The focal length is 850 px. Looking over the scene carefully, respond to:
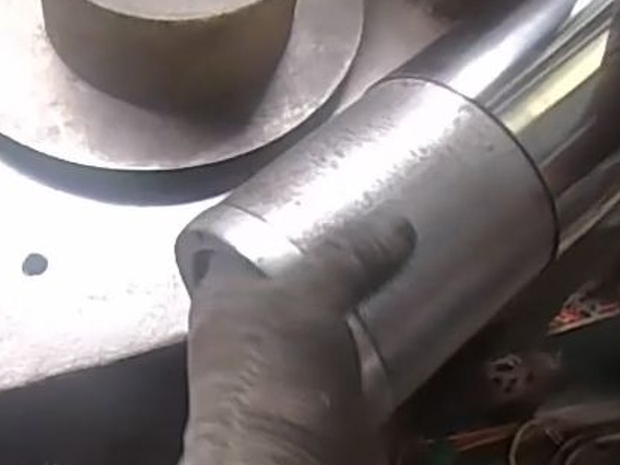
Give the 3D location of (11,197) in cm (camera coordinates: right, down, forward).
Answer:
(-16.3, -1.9, 45.1)

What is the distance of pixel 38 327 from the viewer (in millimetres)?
418

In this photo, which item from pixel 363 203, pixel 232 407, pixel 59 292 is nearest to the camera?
pixel 232 407

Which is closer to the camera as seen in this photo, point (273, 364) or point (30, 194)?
point (273, 364)

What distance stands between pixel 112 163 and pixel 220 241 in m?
0.132

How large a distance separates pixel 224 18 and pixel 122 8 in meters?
0.052

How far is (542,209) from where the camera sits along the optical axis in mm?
378

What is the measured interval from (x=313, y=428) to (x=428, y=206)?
4.72 inches

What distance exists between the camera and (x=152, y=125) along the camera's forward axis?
463 mm

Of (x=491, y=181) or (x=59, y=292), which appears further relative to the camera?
(x=59, y=292)

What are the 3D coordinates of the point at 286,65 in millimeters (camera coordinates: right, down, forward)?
(-14, -98, 501)

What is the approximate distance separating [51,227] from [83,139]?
0.168 ft

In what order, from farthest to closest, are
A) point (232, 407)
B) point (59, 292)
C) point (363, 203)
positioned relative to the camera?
point (59, 292) → point (363, 203) → point (232, 407)

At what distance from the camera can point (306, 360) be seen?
27.2 cm

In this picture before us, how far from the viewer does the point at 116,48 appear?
42.9 centimetres

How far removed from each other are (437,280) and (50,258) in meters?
0.206

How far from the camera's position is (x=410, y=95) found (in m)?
0.383

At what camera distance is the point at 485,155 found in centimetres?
36.5

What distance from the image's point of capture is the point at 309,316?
280 millimetres

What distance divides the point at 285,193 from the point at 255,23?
127 mm

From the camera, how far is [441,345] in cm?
36.3

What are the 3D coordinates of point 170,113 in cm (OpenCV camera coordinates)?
(-7.8, -6.6, 46.7)
